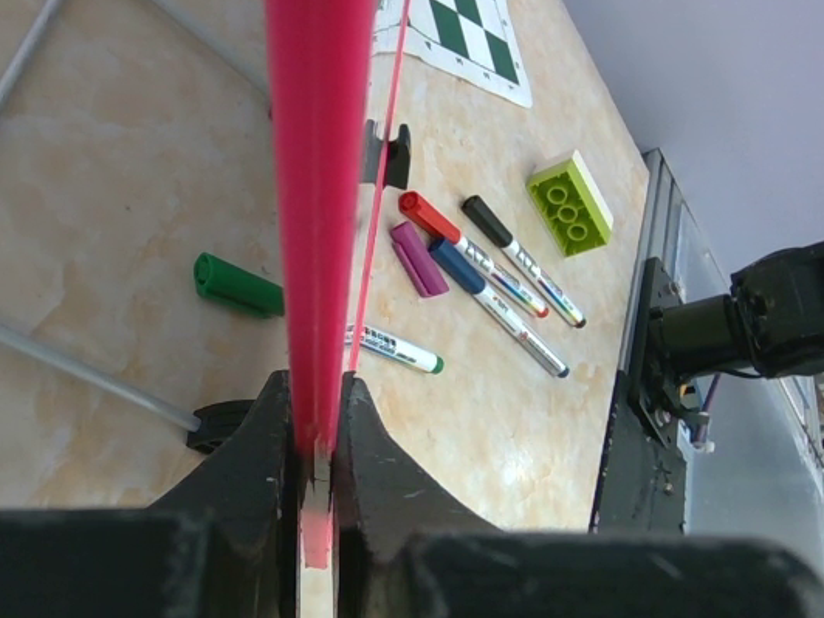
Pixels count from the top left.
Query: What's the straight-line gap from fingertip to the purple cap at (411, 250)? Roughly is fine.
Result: 8 inches.
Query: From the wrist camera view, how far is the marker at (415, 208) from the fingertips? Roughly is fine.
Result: 8 inches.
